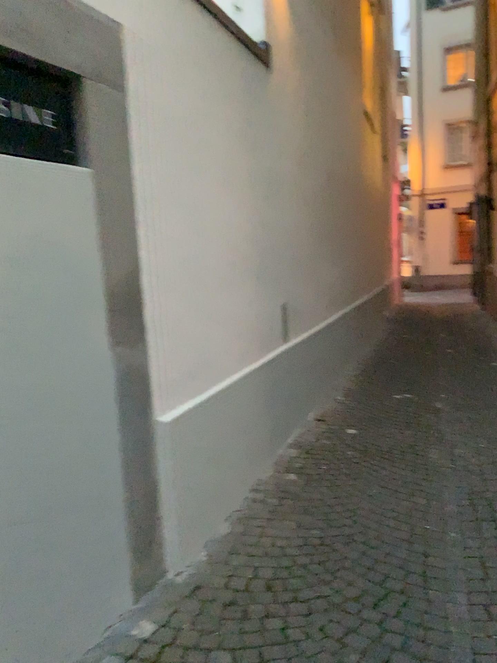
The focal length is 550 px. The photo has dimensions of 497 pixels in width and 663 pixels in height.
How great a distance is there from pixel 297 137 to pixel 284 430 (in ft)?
7.73

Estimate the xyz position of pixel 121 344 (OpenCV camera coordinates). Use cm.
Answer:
(-47, 8, 204)

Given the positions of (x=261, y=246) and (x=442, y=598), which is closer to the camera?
(x=442, y=598)

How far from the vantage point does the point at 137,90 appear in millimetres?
2107

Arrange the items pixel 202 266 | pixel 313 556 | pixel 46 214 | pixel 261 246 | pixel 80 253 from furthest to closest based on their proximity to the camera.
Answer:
pixel 261 246 → pixel 202 266 → pixel 313 556 → pixel 80 253 → pixel 46 214

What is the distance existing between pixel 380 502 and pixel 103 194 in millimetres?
2082

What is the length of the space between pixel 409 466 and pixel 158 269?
2.10 meters

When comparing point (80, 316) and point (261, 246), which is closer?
point (80, 316)

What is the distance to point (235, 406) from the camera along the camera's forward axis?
3.02 metres

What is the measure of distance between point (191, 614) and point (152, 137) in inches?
71.9

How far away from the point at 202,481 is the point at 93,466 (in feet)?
2.63

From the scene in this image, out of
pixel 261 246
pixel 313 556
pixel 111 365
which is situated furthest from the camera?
pixel 261 246

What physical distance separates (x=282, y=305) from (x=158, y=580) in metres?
2.31

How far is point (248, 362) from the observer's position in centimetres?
330

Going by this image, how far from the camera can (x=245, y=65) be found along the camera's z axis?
3357 millimetres

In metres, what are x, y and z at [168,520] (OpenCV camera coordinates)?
(-0.32, 0.80, 2.25)

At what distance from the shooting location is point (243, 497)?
116 inches

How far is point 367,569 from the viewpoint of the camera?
2.27 meters

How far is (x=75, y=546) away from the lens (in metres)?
1.80

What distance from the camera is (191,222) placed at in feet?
8.46

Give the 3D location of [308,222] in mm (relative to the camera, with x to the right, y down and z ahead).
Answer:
(532, -890, 4816)

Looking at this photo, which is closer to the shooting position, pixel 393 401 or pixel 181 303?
pixel 181 303

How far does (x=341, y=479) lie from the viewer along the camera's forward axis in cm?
319
